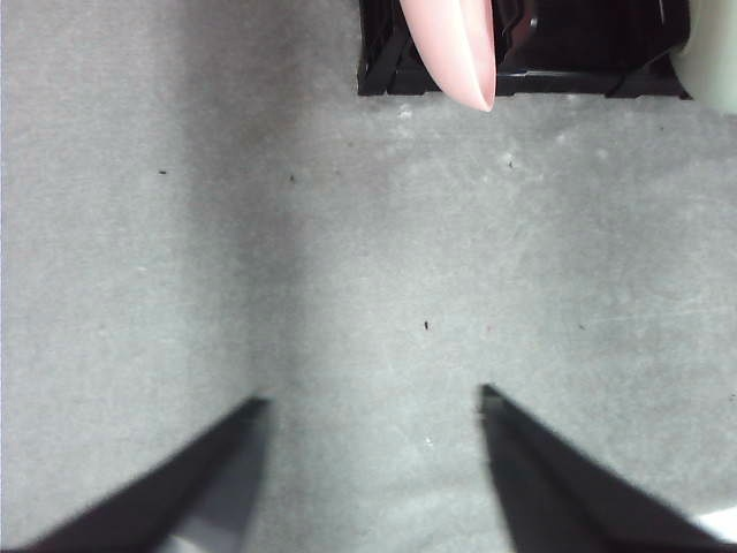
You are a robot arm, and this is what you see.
The side of the gripper that the pink plate located at 450,45 is on is the right.
The approach-axis offset between the TCP and the pink plate located at 450,45 is 12.6 centimeters.
Viewed through the wrist-mounted camera, the pink plate located at 450,45 is displaced vertically from the gripper's boresight by 8.4 centimeters up.
